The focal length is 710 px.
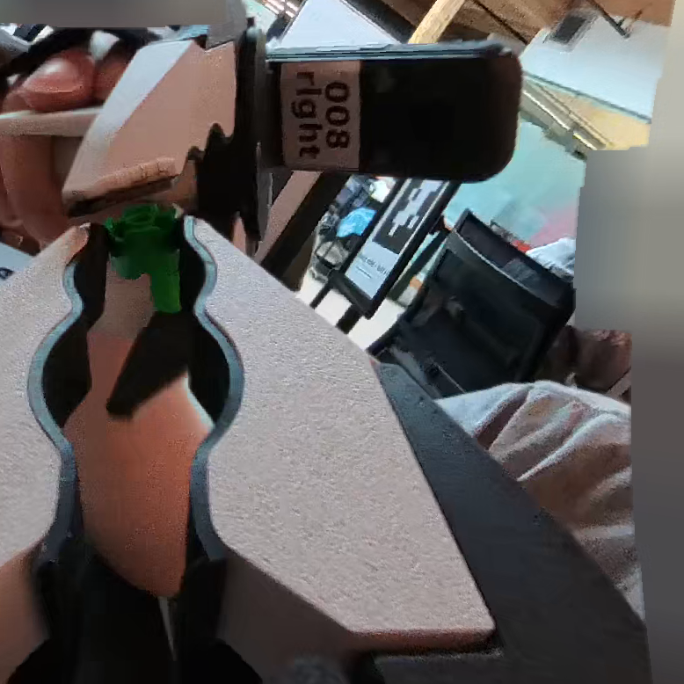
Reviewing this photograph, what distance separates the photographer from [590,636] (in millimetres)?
74

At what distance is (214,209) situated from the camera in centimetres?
22.3

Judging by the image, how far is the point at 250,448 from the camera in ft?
0.274

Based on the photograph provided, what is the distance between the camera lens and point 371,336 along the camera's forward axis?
4.291 meters

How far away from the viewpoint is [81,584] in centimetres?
42.2

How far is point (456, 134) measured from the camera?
249 millimetres

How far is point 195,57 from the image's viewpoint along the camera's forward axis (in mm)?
159
